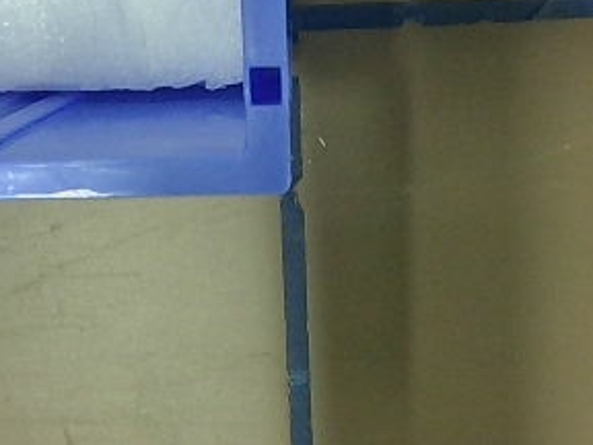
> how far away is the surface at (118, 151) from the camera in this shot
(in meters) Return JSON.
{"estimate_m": 0.270}
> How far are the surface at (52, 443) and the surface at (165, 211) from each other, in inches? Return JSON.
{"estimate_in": 4.8}
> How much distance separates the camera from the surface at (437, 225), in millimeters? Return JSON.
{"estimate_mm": 407}
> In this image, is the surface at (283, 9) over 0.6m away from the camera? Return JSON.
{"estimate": false}
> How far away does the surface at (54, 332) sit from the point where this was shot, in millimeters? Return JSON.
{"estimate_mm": 418}
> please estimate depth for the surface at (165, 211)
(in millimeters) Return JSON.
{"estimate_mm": 405}
